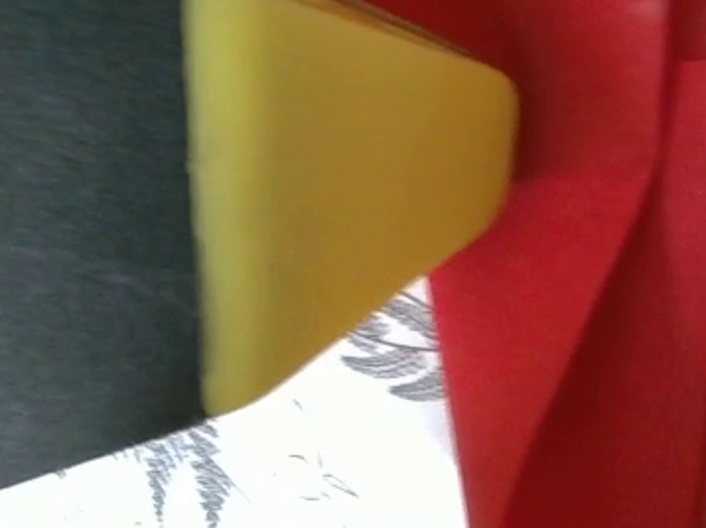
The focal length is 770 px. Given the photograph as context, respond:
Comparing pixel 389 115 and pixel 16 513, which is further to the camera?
pixel 16 513

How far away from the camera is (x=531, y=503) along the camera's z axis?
9.6cm

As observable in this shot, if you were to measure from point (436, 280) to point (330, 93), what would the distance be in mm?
45

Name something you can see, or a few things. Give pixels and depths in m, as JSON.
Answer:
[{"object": "paper", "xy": [584, 205], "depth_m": 0.084}]

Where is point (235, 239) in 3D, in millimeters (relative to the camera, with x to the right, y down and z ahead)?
(-9, -2, 57)

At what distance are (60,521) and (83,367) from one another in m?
0.159

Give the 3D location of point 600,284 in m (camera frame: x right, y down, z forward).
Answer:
(0.026, 0.002, 0.085)

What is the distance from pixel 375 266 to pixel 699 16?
3.9cm

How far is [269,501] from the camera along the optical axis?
5.32 inches

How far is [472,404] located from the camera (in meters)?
0.098

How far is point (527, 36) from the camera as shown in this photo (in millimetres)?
85

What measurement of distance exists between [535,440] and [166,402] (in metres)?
0.050

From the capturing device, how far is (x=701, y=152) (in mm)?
77

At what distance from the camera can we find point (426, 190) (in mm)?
70

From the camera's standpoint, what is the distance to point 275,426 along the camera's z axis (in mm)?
130

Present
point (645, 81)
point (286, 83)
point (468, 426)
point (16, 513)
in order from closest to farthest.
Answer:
point (286, 83)
point (645, 81)
point (468, 426)
point (16, 513)

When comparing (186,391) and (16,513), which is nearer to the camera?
(186,391)

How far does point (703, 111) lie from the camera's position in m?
0.076
